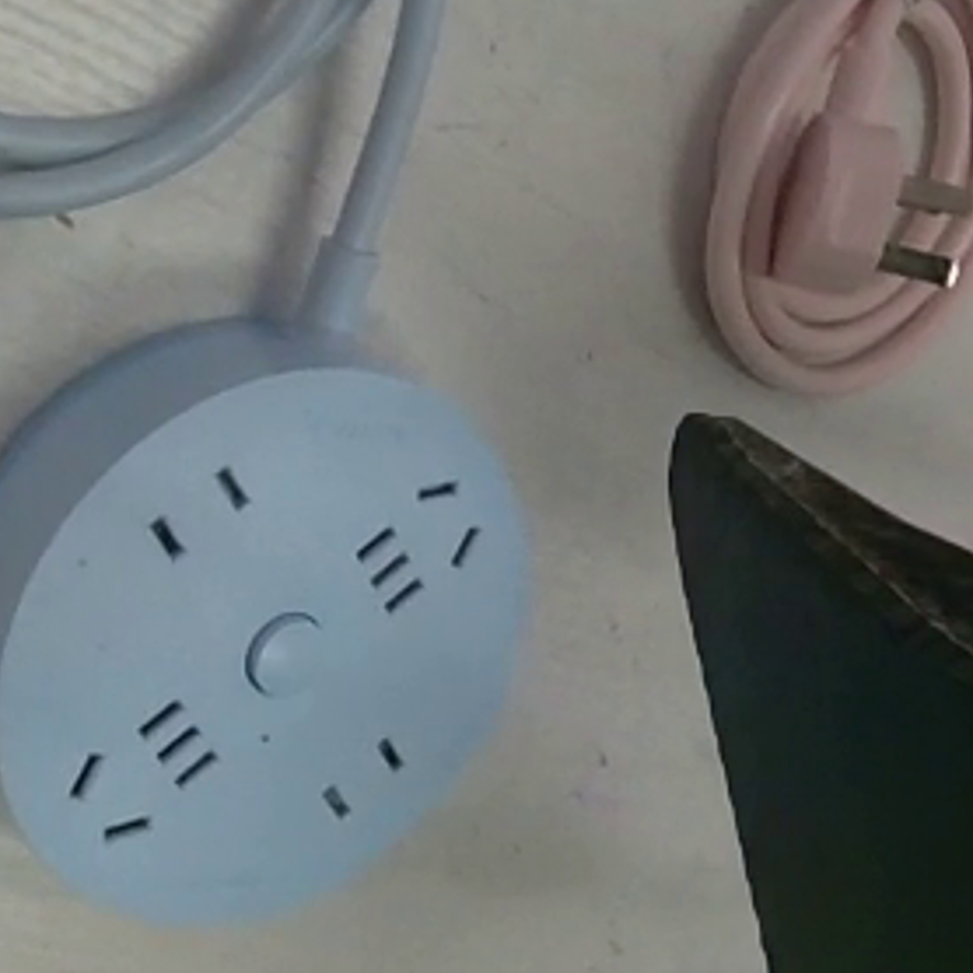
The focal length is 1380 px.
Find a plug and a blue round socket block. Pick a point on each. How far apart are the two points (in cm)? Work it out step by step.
Plug: at (845, 197), depth: about 27.0 cm
Blue round socket block: at (239, 582), depth: about 22.1 cm
Difference across the image: about 13.3 cm
Depth difference = 27.0 - 22.1 = 4.9 cm
Distance = sqrt(difference across the image^2 + depth difference^2) = sqrt(13.3^2 + 4.9^2) = 14.2 cm
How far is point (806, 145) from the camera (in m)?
0.281
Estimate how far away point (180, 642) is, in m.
0.218
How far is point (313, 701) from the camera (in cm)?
23.4
